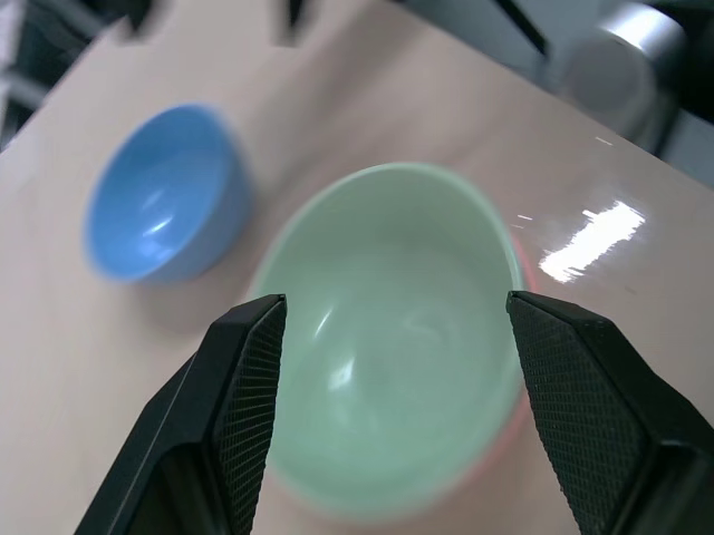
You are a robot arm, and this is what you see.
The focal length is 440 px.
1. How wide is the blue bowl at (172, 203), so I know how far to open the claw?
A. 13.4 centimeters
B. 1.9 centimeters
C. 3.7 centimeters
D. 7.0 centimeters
A. 13.4 centimeters
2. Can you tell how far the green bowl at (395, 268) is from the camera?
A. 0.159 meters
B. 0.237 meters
B. 0.237 meters
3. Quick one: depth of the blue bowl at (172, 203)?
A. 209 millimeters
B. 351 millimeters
B. 351 millimeters
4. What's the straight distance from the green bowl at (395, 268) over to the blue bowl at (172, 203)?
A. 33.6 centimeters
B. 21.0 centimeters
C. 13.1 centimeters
B. 21.0 centimeters
